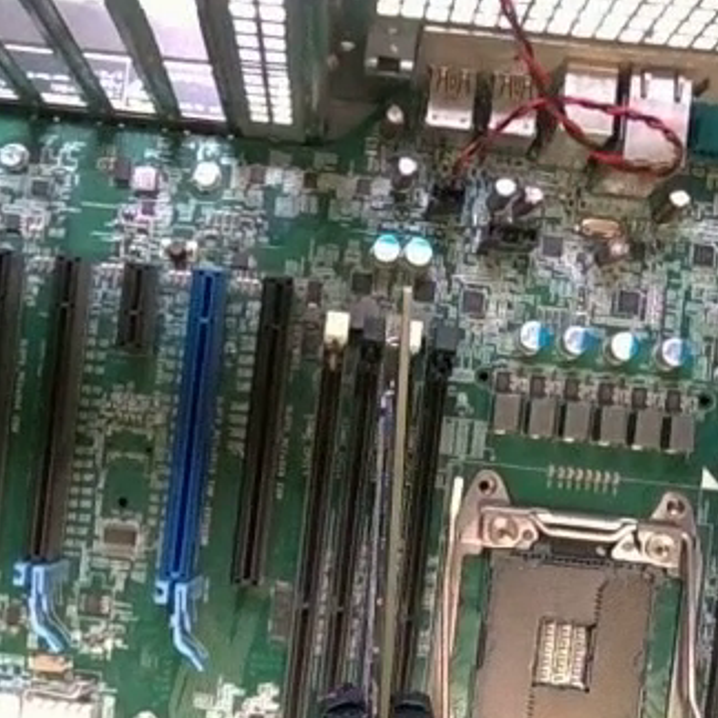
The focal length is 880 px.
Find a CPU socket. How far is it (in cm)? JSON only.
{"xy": [563, 630], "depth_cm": 25.7}
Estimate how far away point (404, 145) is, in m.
0.259
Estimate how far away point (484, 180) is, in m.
0.259
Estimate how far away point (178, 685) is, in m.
0.260
